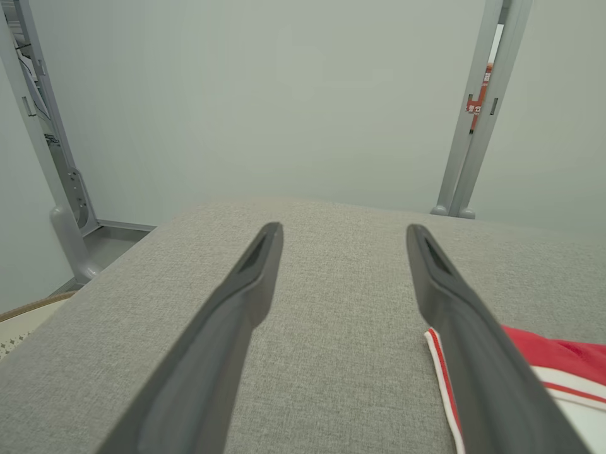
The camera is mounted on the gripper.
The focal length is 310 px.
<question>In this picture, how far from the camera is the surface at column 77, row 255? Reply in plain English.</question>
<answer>Maybe 711mm.</answer>
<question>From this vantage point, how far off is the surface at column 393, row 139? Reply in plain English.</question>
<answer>673mm.</answer>
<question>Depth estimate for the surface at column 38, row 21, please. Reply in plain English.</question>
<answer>Approximately 687mm.</answer>
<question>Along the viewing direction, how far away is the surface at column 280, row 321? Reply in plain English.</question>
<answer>Approximately 258mm.</answer>
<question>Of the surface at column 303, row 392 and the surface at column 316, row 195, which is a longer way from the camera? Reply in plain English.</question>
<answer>I'd go with the surface at column 316, row 195.</answer>
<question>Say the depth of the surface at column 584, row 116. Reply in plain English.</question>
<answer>The surface at column 584, row 116 sits about 563mm away.</answer>
